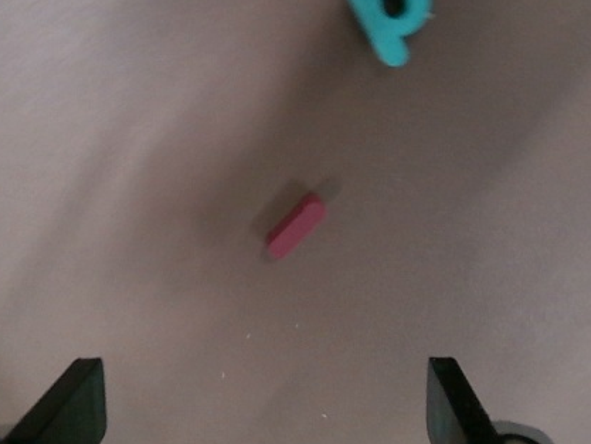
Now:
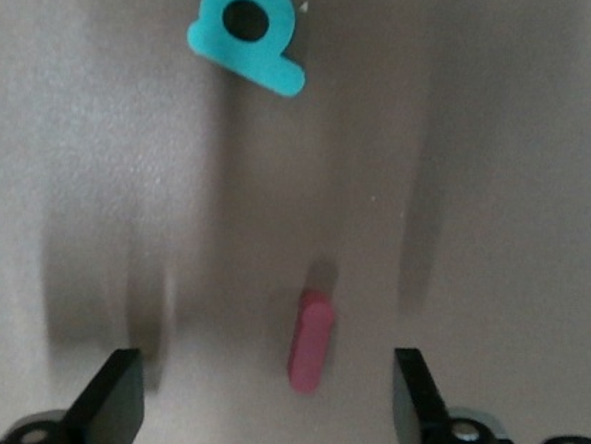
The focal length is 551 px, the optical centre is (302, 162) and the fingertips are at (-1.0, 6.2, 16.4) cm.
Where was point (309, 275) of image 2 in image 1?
[320, 184]
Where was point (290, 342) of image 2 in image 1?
[279, 220]
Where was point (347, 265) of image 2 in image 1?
[347, 192]
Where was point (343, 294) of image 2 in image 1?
[331, 207]
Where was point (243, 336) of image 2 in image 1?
[250, 198]
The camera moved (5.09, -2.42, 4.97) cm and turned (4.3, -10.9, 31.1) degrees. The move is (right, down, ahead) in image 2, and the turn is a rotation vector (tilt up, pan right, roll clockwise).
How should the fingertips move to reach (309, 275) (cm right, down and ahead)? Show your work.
In image 1: (320, 184)
Lens distortion: small
With the camera's turn undone = (320, 184) rotated by (-4.3, 10.9, -31.1) degrees = (442, 183)
Shift in x = 442 - 309 = 133 px
Pixels from centre = 442 - 302 = 140 px
Depth = (focal length · move right - pixels from centre · move ahead) / shift = (551 · 5.09 - 140 · 4.97) / 133 = (2804.59 - 695.8) / 133 = 2108.79 / 133 = 15.9 cm
Right of the camera = (x - centre x) · depth / focal length = (309 - 302) · 15.9 / 551 = 0.2 cm
Down from the camera = (y - centre y) · depth / focal length = (275 - 162) · 15.9 / 551 = 3.3 cm
From the fingertips = (right, down, depth) - fingertips = (0.2, 3.3, 15.9) - (-1.0, 6.2, 16.4) = (1.2, -2.9, -0.5) cm
Between the fingers? no
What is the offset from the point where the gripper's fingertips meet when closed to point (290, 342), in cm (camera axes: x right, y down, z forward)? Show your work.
In image 1: (279, 220)
Lens distortion: small
With the camera's turn undone = (279, 220) rotated by (-4.3, 10.9, -31.1) degrees = (425, 237)
Shift in x = 425 - 290 = 135 px
Pixels from centre = 425 - 302 = 123 px
Depth = (focal length · move right - pixels from centre · move ahead) / shift = (551 · 5.09 - 123 · 4.97) / 135 = (2804.59 - 611.31) / 135 = 2193.28 / 135 = 16.2 cm
Right of the camera = (x - centre x) · depth / focal length = (290 - 302) · 16.2 / 551 = -0.4 cm
Down from the camera = (y - centre y) · depth / focal length = (342 - 162) · 16.2 / 551 = 5.3 cm
From the fingertips = (right, down, depth) - fingertips = (-0.4, 5.3, 16.2) - (-1.0, 6.2, 16.4) = (0.6, -0.9, -0.2) cm
Between the fingers? yes
